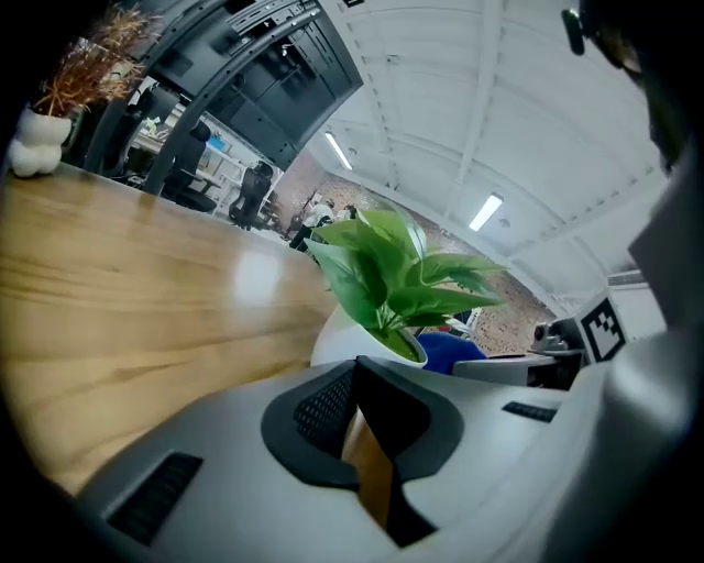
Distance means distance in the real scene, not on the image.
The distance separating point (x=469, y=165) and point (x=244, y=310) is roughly 287 centimeters.
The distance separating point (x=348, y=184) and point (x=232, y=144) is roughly 272 centimeters.
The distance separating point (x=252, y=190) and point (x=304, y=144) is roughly 149 centimeters.
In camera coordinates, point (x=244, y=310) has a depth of 17 centimeters.
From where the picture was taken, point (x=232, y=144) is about 217 centimeters away.
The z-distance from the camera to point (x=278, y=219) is 352 centimeters.
